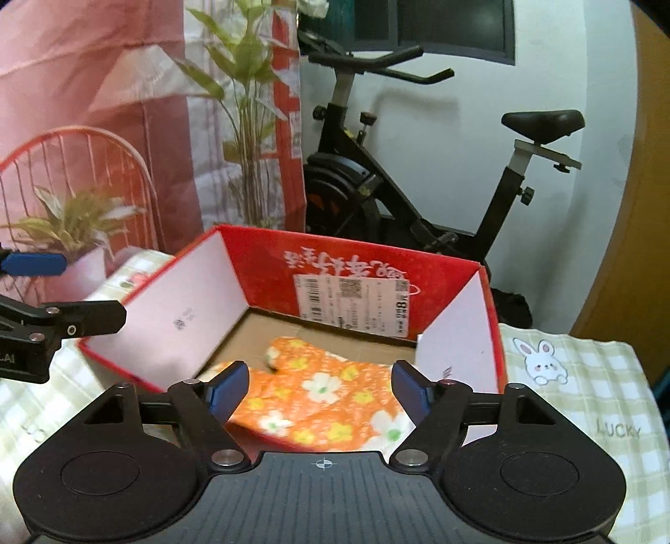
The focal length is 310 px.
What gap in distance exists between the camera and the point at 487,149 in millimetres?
920

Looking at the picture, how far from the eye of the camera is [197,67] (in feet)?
1.703

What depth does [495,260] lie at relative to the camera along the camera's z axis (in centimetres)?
110.7

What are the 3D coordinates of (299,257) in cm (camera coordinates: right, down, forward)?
(-2.3, -3.9, 34.8)

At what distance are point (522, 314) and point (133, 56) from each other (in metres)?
1.399

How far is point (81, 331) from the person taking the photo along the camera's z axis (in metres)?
0.126

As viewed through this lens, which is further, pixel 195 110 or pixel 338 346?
pixel 195 110

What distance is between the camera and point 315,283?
35.7cm

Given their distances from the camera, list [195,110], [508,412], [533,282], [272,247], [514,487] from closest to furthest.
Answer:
[514,487] → [508,412] → [272,247] → [195,110] → [533,282]

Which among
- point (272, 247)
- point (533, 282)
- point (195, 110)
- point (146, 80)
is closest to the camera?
point (272, 247)

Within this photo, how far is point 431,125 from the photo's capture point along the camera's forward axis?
0.988 meters

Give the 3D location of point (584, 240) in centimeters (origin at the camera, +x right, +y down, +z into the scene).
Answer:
(75.8, -15.0, 65.2)

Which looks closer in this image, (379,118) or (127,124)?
(127,124)

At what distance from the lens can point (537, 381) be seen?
31.0 centimetres

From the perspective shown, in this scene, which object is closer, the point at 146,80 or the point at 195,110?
the point at 146,80

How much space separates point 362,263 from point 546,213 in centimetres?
100.4

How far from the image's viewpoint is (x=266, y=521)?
4.1 cm

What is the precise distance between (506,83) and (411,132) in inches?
16.88

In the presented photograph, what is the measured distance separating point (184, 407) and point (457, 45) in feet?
4.561

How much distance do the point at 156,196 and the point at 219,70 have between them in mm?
333

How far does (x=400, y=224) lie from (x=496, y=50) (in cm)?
83.3

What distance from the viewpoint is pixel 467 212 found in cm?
107.6

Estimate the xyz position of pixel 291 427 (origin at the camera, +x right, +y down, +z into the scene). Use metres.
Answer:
(-0.025, 0.117, 0.254)
